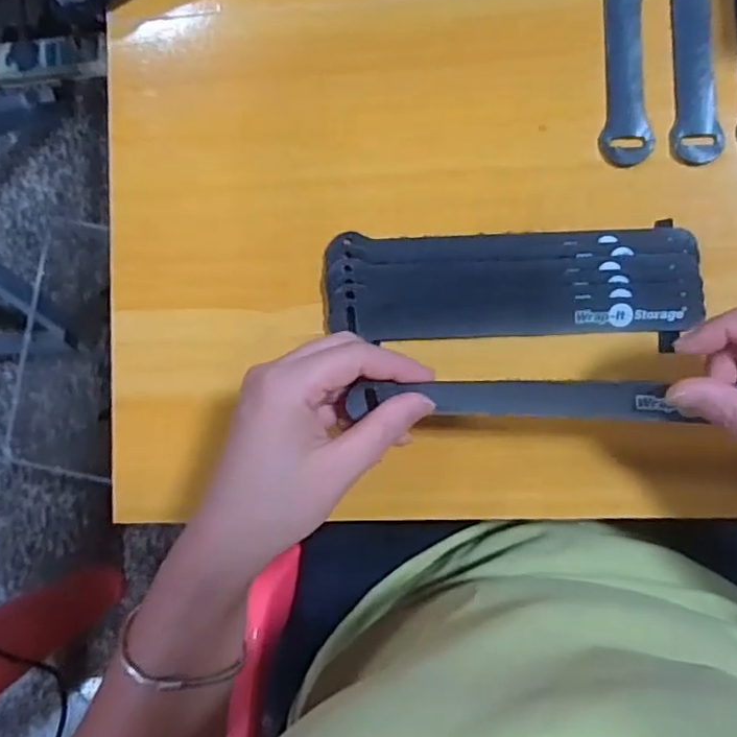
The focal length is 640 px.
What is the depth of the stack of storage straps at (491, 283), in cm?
35.5
